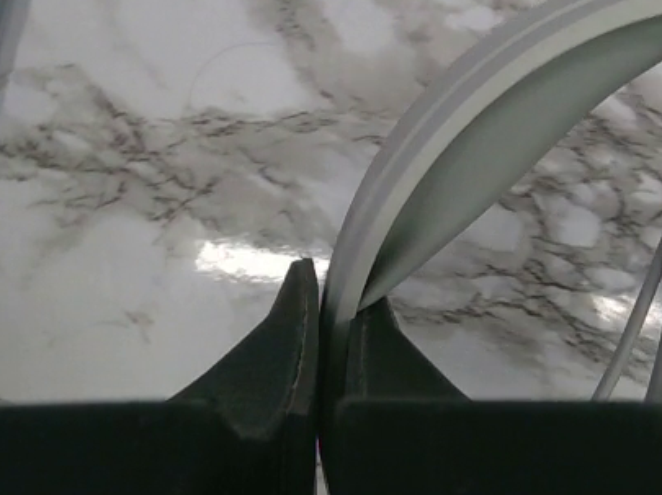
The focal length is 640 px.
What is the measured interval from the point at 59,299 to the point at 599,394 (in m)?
0.261

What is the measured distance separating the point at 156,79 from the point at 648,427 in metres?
0.319

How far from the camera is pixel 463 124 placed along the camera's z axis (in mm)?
107

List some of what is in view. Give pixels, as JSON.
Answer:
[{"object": "band", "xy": [505, 74]}]

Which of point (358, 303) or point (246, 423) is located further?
point (358, 303)

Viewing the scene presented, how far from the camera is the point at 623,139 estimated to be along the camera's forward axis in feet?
1.065

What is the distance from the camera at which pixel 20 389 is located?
0.306 m

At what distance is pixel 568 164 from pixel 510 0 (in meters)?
0.093

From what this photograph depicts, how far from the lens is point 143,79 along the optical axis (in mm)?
320

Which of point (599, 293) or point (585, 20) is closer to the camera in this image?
point (585, 20)

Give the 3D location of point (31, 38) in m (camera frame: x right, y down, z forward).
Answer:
(-0.148, -0.104, 0.321)

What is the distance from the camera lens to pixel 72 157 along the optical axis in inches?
12.43

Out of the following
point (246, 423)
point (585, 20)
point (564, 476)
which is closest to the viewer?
point (564, 476)

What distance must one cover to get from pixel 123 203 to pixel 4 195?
5.6 cm

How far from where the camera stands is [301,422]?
74 millimetres

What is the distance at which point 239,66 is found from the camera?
12.68 inches

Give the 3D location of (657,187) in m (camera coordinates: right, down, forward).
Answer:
(0.172, -0.032, 0.323)

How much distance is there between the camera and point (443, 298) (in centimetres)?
31.5
